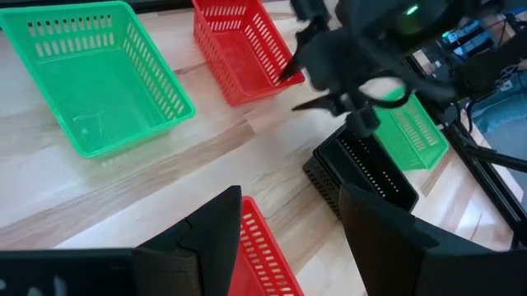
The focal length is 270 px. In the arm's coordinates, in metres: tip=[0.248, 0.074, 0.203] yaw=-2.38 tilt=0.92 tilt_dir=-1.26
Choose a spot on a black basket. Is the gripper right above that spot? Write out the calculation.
Black basket: pixel (350, 160)
Where the gripper would land: (174, 247)
Offset right in the picture ≈ 0.257 m
Offset up in the picture ≈ 0.146 m
Picture right, in the arm's axes = (cos(yaw), sin(yaw)) = (cos(-2.38), sin(-2.38)) = (-0.724, -0.690)
Picture up, in the arm's axes = (-sin(yaw), cos(yaw)) = (0.690, -0.724)
Move = offset right × picture right + offset up × picture up = 0.257 × (-0.724, -0.690) + 0.146 × (0.690, -0.724) = (-0.085, -0.283) m
New position = tip + move = (0.248, 0.074) + (-0.085, -0.283) = (0.163, -0.209) m
Length of the move = √((-0.085)² + (-0.283)²) = 0.295 m
Lined up (within 0.02 m)? 0.295 ≥ 0.02, so no
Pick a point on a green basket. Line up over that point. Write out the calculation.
Green basket: pixel (116, 97)
Where the gripper would land: (174, 247)
Offset right in the picture ≈ -0.089 m
Offset up in the picture ≈ 0.158 m
Picture right, in the arm's axes = (cos(yaw), sin(yaw)) = (cos(-2.38), sin(-2.38)) = (-0.724, -0.690)
Picture up, in the arm's axes = (-sin(yaw), cos(yaw)) = (0.690, -0.724)
Move = offset right × picture right + offset up × picture up = -0.089 × (-0.724, -0.690) + 0.158 × (0.690, -0.724) = (0.173, -0.053) m
New position = tip + move = (0.248, 0.074) + (0.173, -0.053) = (0.421, 0.021) m
Length of the move = √(0.173² + (-0.053)²) = 0.181 m
Lined up before the move (within 0.02 m)? 0.181 ≥ 0.02, so no
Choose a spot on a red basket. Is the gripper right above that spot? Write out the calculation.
Red basket: pixel (236, 35)
Where the gripper would land: (174, 247)
Offset right in the picture ≈ 0.050 m
Offset up in the picture ≈ 0.329 m
Picture right, in the arm's axes = (cos(yaw), sin(yaw)) = (cos(-2.38), sin(-2.38)) = (-0.724, -0.690)
Picture up, in the arm's axes = (-sin(yaw), cos(yaw)) = (0.690, -0.724)
Move = offset right × picture right + offset up × picture up = 0.050 × (-0.724, -0.690) + 0.329 × (0.690, -0.724) = (0.191, -0.273) m
New position = tip + move = (0.248, 0.074) + (0.191, -0.273) = (0.439, -0.199) m
Length of the move = √(0.191² + (-0.273)²) = 0.333 m
Lined up (within 0.02 m)? 0.333 ≥ 0.02, so no
